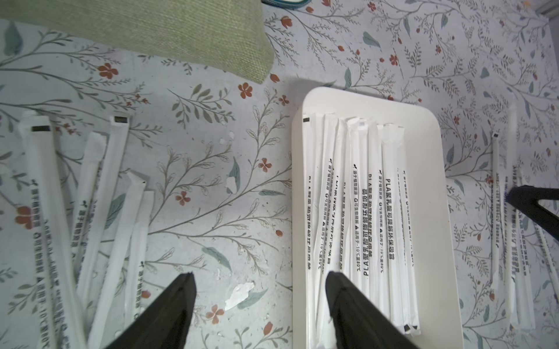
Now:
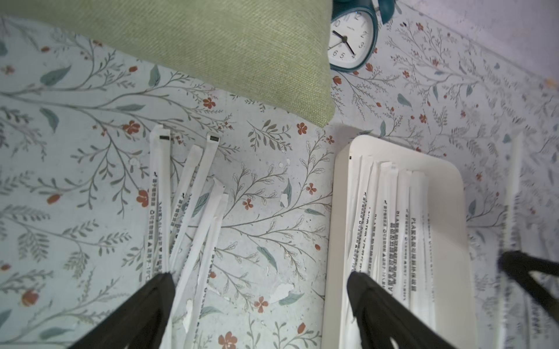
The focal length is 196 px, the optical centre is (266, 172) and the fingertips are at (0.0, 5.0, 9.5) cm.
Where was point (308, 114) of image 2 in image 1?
[238, 67]
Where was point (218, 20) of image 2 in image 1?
out of view
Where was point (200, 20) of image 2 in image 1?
out of view
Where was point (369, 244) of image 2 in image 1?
[339, 218]
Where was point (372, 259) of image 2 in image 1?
[344, 235]
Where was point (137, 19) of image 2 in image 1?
out of view
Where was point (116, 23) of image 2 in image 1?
out of view
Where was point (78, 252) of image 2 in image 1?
out of view
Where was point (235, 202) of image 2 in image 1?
[165, 198]
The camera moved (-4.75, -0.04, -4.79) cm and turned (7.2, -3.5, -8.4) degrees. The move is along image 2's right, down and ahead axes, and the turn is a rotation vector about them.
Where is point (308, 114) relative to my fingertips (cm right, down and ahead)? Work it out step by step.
Match in image 1: (238, 67)
Lens distortion: small
With the camera's turn undone = (238, 67) rotated by (-7.2, 3.5, 8.4) degrees = (264, 95)
Parallax in x = 264 − 308 = -44 px
Pixels from centre = 264 − 266 = -2 px
Depth = (focal length × move right − pixels from centre × move ahead) ÷ parallax = (196 × (-4.75) − (-2) × (-4.79)) ÷ (-44) = (-931 − 9.58) ÷ (-44) = -940.58 ÷ (-44) = 21.4 cm
Right of the camera ≈ 4.6 cm
Down from the camera ≈ -6.0 cm
From the fingertips = (right, down, depth) − fingertips = (4.6, -6.0, 21.4) − (0.0, 5.0, 9.5) = (4.6, -11.0, 11.9) cm
Would closing now pinch that exact spot? no
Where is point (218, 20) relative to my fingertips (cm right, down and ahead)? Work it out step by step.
Match in image 1: out of view, so can't triangulate
Estimated depth ≈ 15.2 cm
Right of the camera ≈ -3.7 cm
Down from the camera ≈ -11.1 cm
From the fingertips = (right, down, depth) − fingertips = (-3.7, -11.1, 15.2) − (0.0, 5.0, 9.5) = (-3.7, -16.1, 5.7) cm
Would closing now pinch that exact spot? no
